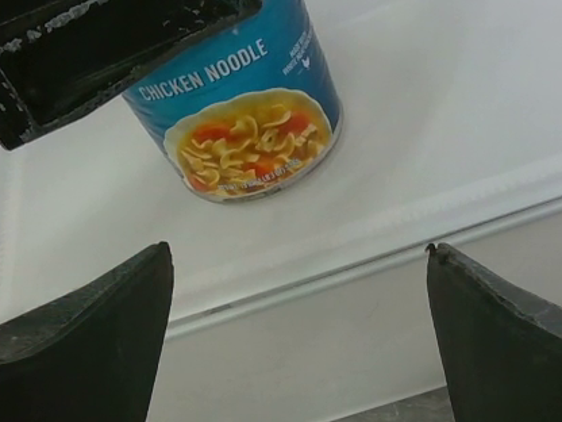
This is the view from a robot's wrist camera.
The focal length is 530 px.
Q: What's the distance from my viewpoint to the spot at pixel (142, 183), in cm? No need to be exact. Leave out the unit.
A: 27
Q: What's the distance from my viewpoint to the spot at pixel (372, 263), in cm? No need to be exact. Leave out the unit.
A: 21
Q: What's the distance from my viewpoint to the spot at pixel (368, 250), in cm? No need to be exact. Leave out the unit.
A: 21
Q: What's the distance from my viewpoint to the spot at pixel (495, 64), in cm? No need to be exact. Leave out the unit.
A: 24
